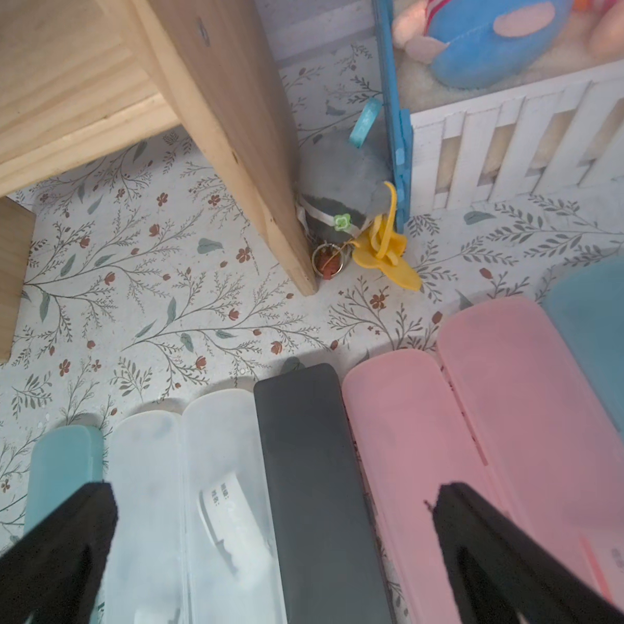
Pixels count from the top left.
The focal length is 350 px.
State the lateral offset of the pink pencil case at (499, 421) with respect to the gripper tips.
Approximately 15.5 cm to the right.
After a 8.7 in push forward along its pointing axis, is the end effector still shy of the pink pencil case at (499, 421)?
no
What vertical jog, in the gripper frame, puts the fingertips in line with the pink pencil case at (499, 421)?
Move 8.8 cm down.
